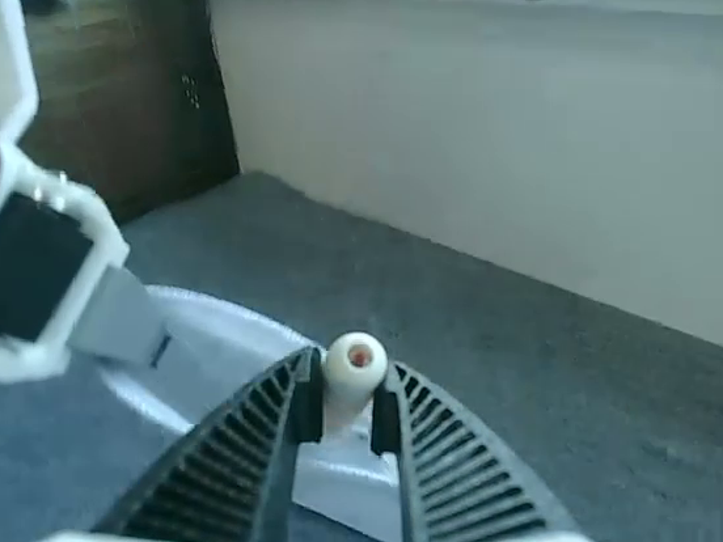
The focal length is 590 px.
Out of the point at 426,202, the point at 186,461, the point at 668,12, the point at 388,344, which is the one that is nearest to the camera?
the point at 186,461

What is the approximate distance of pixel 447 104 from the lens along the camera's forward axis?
519 millimetres

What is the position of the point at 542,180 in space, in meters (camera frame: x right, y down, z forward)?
(0.154, -0.077, 0.494)

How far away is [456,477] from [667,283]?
0.43 meters

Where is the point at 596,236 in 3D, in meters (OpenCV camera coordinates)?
(0.195, -0.029, 0.484)

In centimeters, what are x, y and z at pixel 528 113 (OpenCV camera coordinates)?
(13.6, -12.8, 47.2)

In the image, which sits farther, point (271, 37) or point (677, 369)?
point (271, 37)

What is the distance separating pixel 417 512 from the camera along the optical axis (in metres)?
0.09

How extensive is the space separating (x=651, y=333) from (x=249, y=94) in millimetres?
501

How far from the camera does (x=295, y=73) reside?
2.062 ft

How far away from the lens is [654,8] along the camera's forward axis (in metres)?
0.36

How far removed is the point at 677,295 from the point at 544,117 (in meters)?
0.18

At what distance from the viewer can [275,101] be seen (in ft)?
2.20

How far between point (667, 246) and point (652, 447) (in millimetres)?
161

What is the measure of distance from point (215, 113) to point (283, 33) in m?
0.20

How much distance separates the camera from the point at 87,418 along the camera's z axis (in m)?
0.42

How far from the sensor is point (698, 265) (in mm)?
440

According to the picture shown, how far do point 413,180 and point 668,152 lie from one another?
23.9 centimetres

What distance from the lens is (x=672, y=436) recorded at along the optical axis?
14.85 inches

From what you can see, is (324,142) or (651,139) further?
(324,142)

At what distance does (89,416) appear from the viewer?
0.42 m

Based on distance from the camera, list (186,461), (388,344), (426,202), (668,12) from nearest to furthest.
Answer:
(186,461) → (668,12) → (388,344) → (426,202)

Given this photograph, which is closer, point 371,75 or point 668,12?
point 668,12
